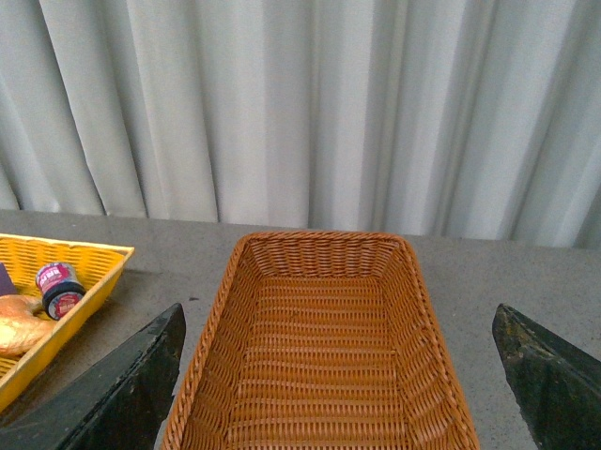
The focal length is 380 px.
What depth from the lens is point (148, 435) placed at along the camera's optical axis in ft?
0.266

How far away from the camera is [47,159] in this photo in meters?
0.678

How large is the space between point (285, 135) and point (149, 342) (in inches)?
22.06

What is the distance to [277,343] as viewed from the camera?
17.36 inches

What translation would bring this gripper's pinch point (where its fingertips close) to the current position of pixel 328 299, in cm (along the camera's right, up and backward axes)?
(2.9, -7.2, -40.6)

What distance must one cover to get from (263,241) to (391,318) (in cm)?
20.7

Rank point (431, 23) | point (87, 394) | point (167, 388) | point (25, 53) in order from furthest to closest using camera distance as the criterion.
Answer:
point (25, 53)
point (431, 23)
point (167, 388)
point (87, 394)

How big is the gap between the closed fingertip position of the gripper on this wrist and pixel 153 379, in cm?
4.6

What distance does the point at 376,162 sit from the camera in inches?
25.12

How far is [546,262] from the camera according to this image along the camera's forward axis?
0.600m

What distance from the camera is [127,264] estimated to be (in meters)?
0.600

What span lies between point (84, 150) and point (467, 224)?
69.5 cm

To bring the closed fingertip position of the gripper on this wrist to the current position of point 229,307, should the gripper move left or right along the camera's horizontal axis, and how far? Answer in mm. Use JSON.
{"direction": "left", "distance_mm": 91}

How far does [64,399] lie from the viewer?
65 millimetres

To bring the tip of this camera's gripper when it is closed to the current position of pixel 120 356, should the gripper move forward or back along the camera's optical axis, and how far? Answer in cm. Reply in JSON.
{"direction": "back", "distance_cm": 2.5}

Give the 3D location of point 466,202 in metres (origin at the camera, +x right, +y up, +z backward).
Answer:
(0.295, 0.049, -0.665)

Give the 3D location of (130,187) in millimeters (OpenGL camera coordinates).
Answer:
(-322, 79, -703)

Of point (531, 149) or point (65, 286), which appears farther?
point (531, 149)

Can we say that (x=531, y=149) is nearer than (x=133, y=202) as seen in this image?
Yes

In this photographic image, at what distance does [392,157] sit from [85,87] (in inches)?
20.15

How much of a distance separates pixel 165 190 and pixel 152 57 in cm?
23.0

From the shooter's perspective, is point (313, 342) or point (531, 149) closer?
point (313, 342)

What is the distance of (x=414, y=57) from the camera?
55.2 cm

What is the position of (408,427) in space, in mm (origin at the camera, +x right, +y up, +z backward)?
(102, -187, -349)

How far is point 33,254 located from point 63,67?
291mm

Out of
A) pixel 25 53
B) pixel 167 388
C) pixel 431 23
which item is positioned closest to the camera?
pixel 167 388

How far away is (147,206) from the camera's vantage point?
73.9 cm
